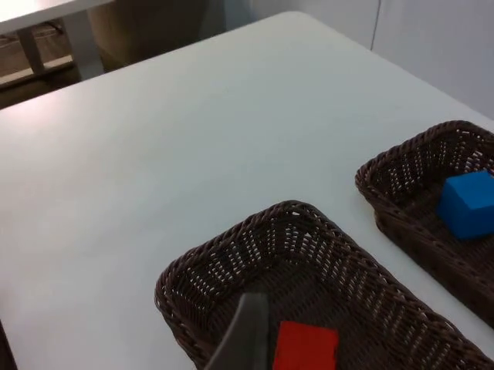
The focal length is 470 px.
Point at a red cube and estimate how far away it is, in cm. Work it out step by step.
Location: (306, 349)
Edges: (276, 344), (336, 350)
Apparent span = √((336 − 276)² + (350 − 344)²) = 60 px
Real span ≈ 4.9 cm
Distance from the camera = focal length × real span / apparent span = 470 × 4.9 / 60 = 38.4 cm
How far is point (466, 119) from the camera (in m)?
0.704
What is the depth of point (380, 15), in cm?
78.9
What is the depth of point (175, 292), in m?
0.447
